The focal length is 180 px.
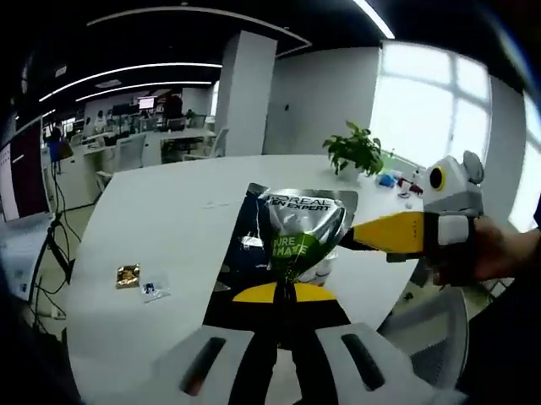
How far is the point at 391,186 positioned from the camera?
1.101 metres

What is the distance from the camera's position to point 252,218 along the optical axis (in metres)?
0.147

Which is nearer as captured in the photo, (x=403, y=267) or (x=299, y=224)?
(x=299, y=224)

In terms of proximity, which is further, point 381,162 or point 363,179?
point 363,179

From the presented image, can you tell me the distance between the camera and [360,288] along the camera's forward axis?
34.0 cm

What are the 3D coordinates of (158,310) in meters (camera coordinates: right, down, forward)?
(-0.213, 0.199, 0.233)

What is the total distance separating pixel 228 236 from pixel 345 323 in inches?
16.86

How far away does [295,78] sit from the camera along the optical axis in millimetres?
2937

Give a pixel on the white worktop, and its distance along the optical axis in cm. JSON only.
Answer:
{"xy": [161, 228], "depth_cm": 43.7}

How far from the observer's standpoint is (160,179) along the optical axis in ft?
2.413

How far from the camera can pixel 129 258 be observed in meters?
0.314

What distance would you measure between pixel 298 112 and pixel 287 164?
2.440m

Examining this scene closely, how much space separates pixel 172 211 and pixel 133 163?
1.477m

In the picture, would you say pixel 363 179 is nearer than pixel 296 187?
No

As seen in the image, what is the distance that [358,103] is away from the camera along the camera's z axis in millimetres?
2152

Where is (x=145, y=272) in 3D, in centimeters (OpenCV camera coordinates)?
(-28.3, 15.6, 29.6)

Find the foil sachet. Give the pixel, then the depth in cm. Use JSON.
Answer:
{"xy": [292, 232], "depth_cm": 12.8}

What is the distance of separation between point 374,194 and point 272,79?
149.51 inches

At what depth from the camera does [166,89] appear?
12.284 feet
